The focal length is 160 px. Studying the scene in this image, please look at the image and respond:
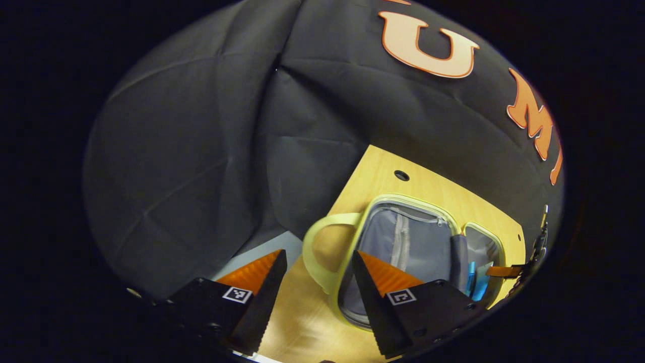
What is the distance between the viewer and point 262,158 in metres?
0.698

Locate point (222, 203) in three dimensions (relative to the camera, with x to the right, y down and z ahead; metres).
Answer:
(-0.428, 0.091, 0.608)

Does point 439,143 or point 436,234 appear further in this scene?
point 439,143

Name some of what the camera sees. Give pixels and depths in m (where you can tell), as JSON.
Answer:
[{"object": "black cloth wall", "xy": [201, 151], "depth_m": 0.415}, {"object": "blue products", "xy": [479, 292]}]

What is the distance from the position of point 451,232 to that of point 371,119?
528 millimetres

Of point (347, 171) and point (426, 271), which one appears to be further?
point (347, 171)

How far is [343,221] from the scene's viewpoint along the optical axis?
0.971ft

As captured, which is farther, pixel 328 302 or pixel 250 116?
pixel 250 116

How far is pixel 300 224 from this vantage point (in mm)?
1025

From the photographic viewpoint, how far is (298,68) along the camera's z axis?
18.05 inches

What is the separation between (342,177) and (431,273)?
0.635m

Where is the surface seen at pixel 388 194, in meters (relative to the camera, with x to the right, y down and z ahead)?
(0.155, 0.024, 0.345)

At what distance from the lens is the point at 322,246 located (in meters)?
0.264

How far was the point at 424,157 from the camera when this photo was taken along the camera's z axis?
0.567 meters

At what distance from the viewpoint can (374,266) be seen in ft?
0.355

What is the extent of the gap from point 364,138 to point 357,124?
7.7 cm

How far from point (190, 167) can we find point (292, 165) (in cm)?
46.2

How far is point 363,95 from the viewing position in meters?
0.497
